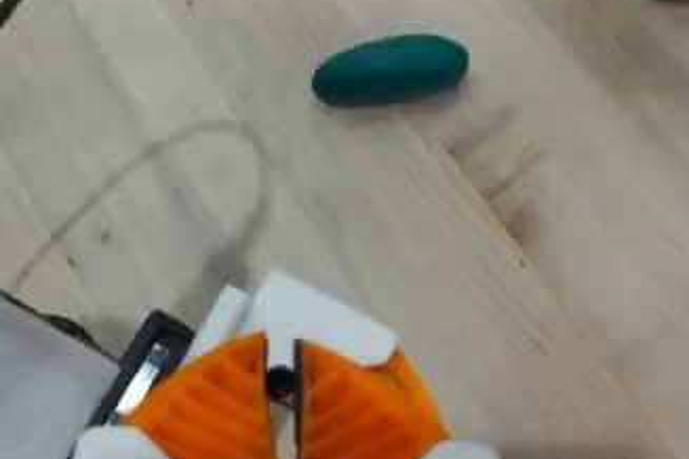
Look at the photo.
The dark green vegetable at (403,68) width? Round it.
About 4 cm
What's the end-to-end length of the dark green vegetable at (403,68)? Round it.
About 9 cm
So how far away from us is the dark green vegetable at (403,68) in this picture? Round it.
About 44 cm
